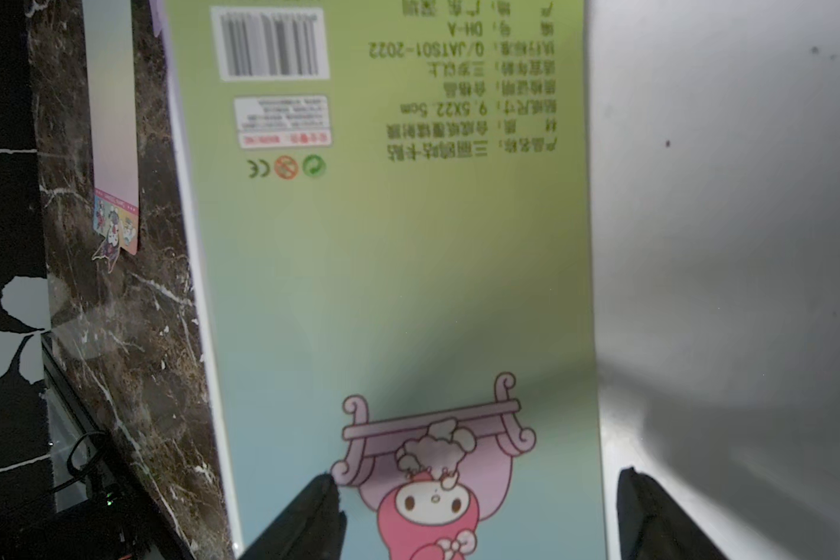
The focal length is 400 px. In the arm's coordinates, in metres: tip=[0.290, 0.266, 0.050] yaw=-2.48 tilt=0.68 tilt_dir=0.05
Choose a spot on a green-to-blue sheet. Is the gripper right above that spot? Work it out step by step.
Green-to-blue sheet: pixel (394, 241)
Where the gripper would land: (497, 471)
Offset right in the image ~ -0.018 m
Offset up in the image ~ 0.055 m
Image right, in the arm's axes = (cos(yaw), sin(yaw)) = (cos(-2.48), sin(-2.48)) = (-0.789, -0.614)
Image up, in the arm's axes = (-sin(yaw), cos(yaw)) = (0.614, -0.789)
Move = offset right * image right + offset up * image up = -0.018 * (-0.789, -0.614) + 0.055 * (0.614, -0.789) = (0.048, -0.032) m
Target = tip + move = (0.290, 0.266) + (0.048, -0.032) = (0.338, 0.234) m
Distance to move = sqrt(0.048**2 + (-0.032)**2) = 0.058 m
Lined up (within 0.02 m)? 0.058 >= 0.02, so no
